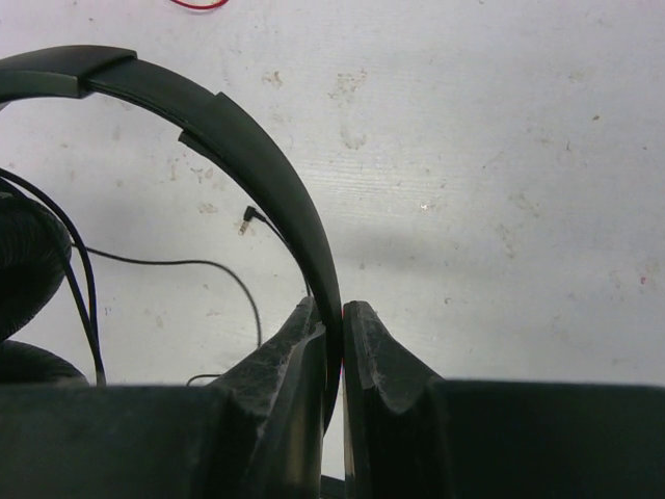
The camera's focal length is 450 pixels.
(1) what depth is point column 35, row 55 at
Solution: 3.8 in
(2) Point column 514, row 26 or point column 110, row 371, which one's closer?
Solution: point column 514, row 26
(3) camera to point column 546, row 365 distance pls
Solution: 14.2 in
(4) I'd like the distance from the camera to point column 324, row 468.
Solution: 16.1 in
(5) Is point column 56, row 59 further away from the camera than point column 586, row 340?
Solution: nope
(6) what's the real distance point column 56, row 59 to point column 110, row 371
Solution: 17.3 in
